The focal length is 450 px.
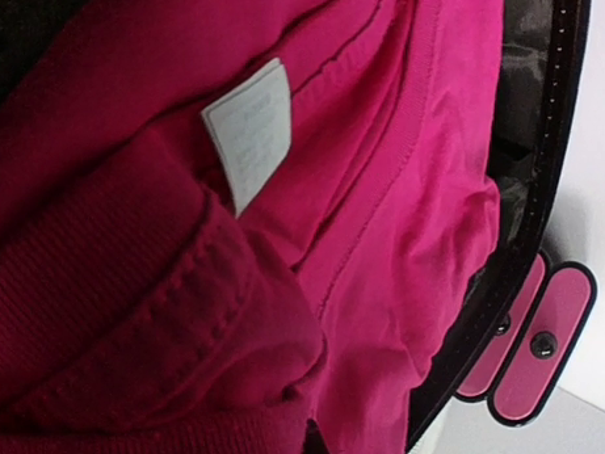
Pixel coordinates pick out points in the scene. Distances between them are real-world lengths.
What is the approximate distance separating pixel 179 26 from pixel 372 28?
0.208 feet

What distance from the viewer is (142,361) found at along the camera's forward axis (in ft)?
0.22

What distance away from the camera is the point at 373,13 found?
11.2cm

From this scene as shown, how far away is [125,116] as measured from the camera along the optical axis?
0.07 meters

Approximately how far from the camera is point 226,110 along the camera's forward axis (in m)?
0.08

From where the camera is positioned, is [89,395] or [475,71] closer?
[89,395]

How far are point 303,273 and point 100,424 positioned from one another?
0.07 metres

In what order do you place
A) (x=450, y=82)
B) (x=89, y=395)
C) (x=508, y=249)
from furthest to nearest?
1. (x=508, y=249)
2. (x=450, y=82)
3. (x=89, y=395)

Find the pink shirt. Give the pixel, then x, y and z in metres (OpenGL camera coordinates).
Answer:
(135, 163), at (-0.026, 0.010, -0.067)

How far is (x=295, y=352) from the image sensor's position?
0.309ft

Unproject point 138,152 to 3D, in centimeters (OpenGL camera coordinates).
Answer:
(-2.6, 1.2, -6.8)

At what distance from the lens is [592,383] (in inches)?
28.30

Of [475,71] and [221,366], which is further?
[475,71]

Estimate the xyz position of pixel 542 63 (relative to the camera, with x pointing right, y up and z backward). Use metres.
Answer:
(0.151, 0.100, -0.241)

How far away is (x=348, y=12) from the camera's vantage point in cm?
10.3

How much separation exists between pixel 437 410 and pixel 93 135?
10.96 inches

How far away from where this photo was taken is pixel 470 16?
15.0 centimetres

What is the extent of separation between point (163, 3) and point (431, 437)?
439mm
